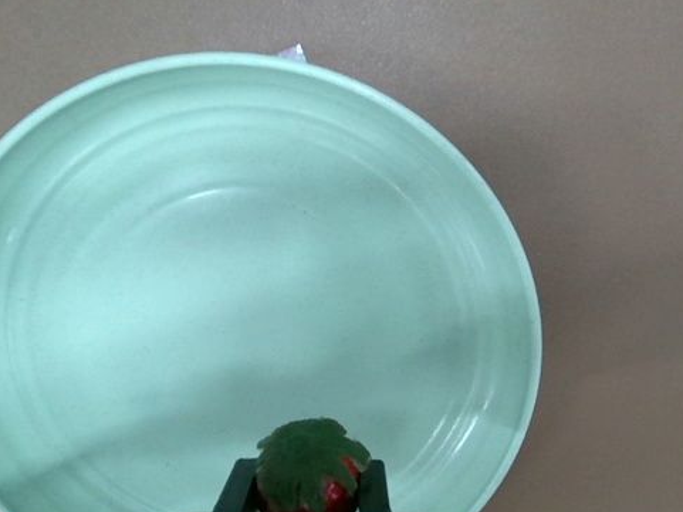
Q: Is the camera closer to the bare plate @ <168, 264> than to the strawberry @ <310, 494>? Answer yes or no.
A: no
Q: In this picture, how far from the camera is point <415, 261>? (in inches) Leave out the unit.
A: 7.5
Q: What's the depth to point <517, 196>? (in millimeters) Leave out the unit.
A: 196
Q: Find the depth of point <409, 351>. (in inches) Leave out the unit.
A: 7.9
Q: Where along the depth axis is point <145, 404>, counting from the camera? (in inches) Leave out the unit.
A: 7.8
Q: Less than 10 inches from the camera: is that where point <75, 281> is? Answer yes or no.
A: yes
